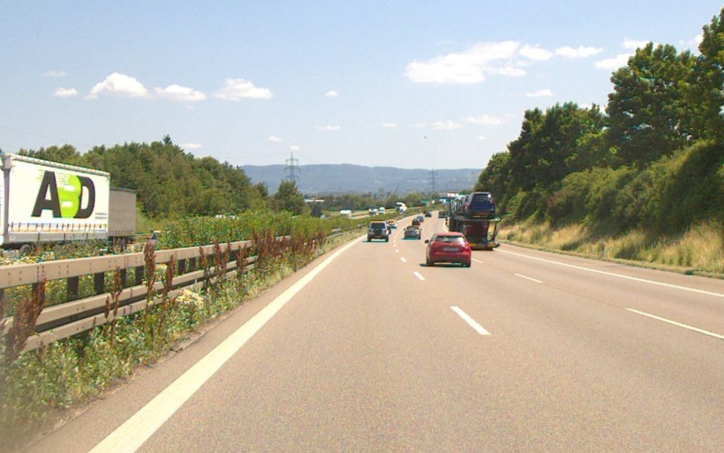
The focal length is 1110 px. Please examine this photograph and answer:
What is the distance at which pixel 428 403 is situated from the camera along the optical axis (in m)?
10.1

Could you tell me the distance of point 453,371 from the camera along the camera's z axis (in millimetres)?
12410

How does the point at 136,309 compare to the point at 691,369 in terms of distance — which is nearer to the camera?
the point at 691,369

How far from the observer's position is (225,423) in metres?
9.00

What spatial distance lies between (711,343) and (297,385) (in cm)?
753

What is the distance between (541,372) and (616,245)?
56.6 metres

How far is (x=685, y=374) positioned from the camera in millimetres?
12456

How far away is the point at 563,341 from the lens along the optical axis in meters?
16.0

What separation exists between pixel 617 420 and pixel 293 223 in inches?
1524

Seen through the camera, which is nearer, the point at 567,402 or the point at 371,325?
the point at 567,402

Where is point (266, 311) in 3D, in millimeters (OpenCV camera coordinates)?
(-1780, 1523, 20823)

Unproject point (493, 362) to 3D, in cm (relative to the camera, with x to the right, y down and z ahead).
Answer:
(159, 156, 1340)

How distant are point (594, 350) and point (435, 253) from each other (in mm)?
30424

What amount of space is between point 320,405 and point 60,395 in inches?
87.7

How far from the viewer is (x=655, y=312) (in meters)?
22.0

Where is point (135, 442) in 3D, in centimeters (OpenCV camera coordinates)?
(-165, 150, 812)

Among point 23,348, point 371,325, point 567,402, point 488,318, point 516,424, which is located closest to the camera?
point 23,348

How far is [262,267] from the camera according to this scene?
28.5 meters

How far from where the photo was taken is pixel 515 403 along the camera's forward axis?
10.1 m

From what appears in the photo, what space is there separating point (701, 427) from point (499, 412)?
5.55ft

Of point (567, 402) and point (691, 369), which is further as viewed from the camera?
point (691, 369)

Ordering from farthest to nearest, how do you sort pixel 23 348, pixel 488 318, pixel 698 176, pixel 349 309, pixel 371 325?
pixel 698 176 > pixel 349 309 > pixel 488 318 > pixel 371 325 > pixel 23 348

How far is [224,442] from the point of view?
26.8ft
